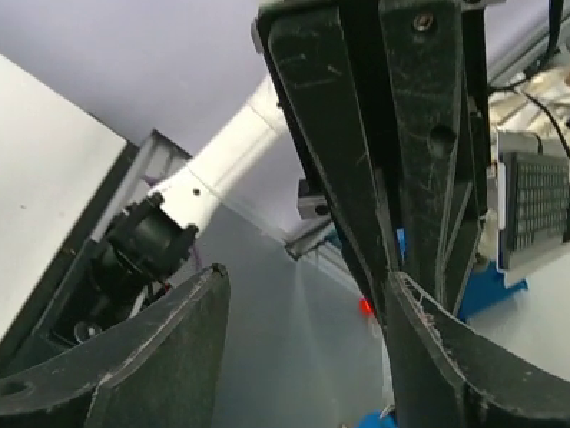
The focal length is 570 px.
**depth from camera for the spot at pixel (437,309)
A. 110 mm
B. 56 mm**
A

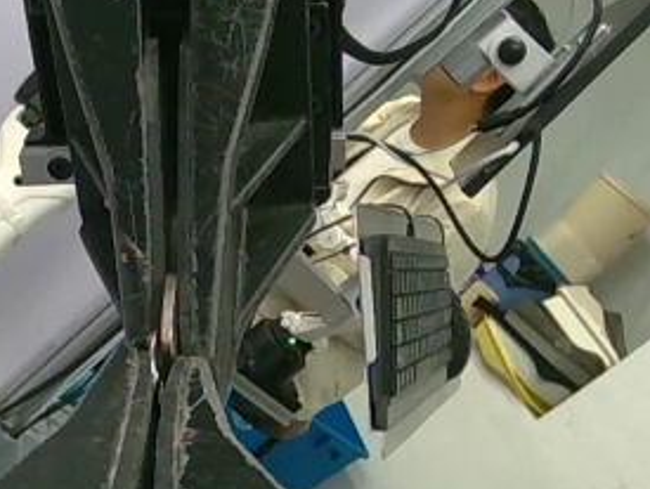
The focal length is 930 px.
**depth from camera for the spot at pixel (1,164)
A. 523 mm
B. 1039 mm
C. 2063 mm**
A

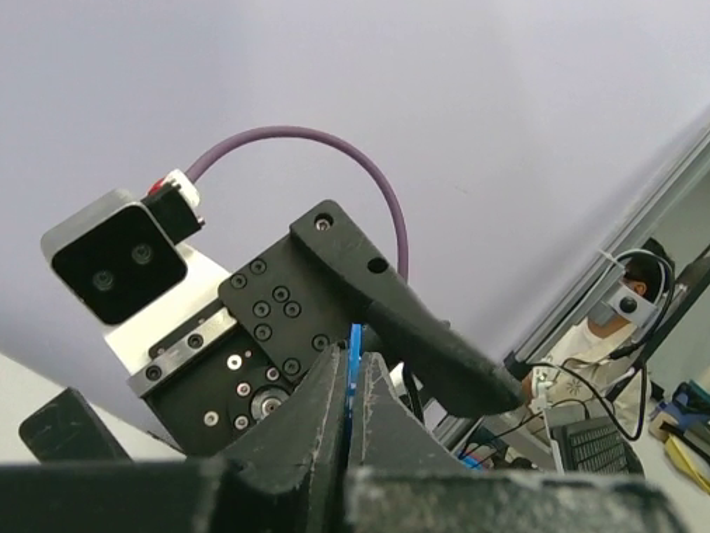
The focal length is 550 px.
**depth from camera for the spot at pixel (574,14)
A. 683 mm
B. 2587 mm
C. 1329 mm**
A

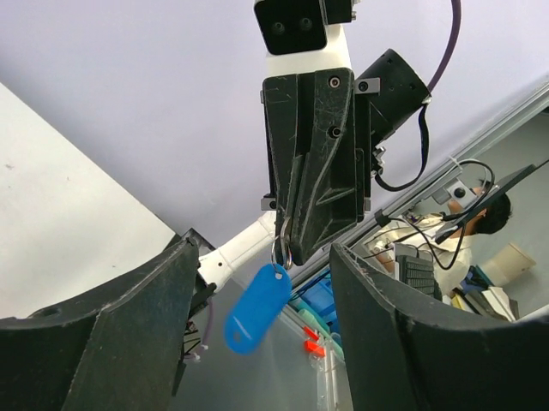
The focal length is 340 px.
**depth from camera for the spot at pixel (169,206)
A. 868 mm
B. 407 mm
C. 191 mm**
A

